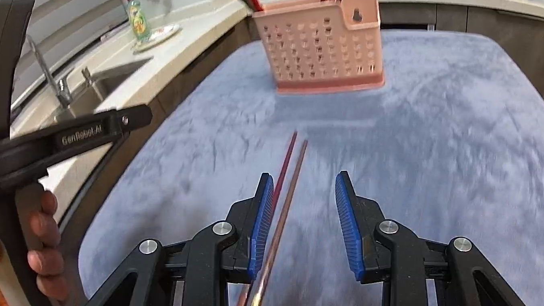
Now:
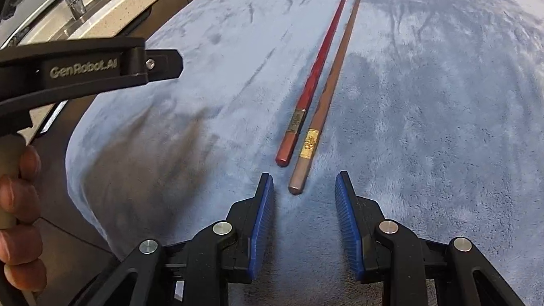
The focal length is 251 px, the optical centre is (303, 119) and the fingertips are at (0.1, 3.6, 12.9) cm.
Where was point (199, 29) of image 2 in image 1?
[173, 167]
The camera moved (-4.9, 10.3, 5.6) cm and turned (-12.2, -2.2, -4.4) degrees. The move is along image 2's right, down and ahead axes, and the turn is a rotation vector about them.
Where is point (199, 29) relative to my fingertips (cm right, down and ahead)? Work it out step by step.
Match in image 1: (173, 167)
Lens distortion: too large to triangulate
Depth ≈ 29.0 cm
Right of the camera ≈ -13.5 cm
Down from the camera ≈ -11.7 cm
From the fingertips = (right, down, depth) − fingertips = (-13.5, -11.7, 29.0) − (0.1, 3.6, 12.9) = (-13.6, -15.3, 16.1) cm
Between the fingers? no
